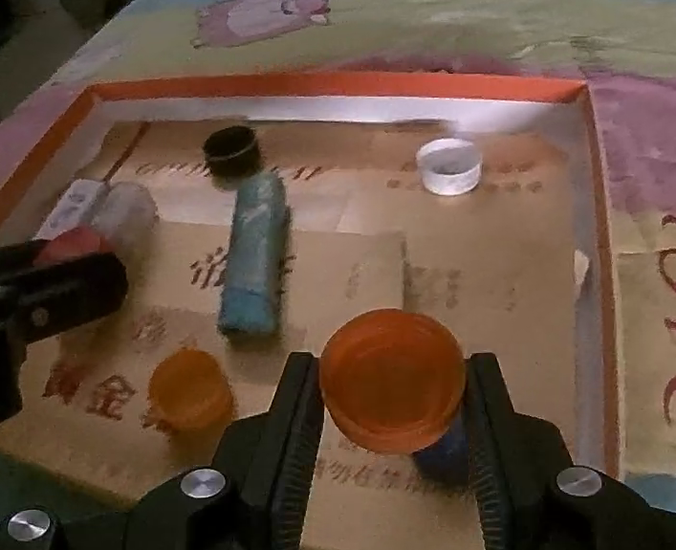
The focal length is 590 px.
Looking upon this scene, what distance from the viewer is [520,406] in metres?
0.194

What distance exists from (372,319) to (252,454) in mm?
47

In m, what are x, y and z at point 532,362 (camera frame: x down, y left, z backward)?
(0.032, -0.069, -0.203)

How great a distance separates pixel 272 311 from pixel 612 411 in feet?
0.423

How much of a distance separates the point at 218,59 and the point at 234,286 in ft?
0.780

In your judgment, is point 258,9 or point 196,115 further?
point 258,9

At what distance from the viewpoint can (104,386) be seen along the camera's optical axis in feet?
0.754

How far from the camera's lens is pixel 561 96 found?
0.266 meters

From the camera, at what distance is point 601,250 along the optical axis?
0.204 metres

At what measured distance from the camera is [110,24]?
19.84 inches

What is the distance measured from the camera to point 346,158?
296 mm

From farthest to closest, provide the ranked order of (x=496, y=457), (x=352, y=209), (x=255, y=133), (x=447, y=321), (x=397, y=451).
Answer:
1. (x=255, y=133)
2. (x=352, y=209)
3. (x=447, y=321)
4. (x=397, y=451)
5. (x=496, y=457)

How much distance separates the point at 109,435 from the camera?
0.215m

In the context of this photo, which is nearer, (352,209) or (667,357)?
(667,357)

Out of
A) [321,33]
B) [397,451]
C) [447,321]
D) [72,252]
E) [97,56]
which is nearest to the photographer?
[397,451]

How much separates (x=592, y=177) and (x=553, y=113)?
5.4cm

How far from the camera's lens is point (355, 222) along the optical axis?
0.263 meters

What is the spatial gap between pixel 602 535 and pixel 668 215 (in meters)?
0.222

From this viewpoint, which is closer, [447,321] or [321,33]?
[447,321]

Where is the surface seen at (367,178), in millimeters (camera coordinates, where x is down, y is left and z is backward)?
(-46, -14, -282)

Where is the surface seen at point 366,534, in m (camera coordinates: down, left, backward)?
(0.083, -0.008, -0.177)

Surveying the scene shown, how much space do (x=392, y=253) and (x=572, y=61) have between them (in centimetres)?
19.9

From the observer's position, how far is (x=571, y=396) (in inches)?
7.56
